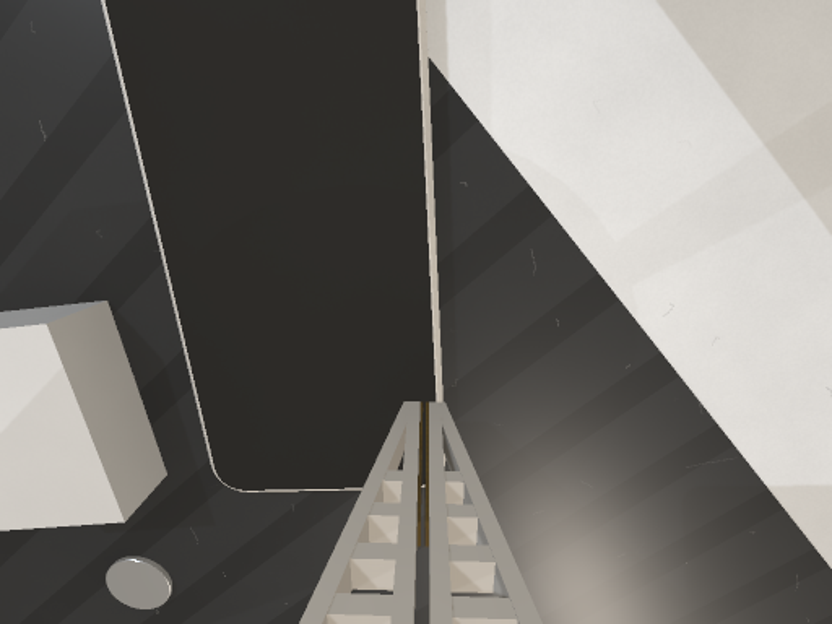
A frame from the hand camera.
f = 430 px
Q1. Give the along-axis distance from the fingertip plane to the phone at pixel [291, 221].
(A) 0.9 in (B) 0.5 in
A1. B

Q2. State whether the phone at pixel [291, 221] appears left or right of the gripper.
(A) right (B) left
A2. B

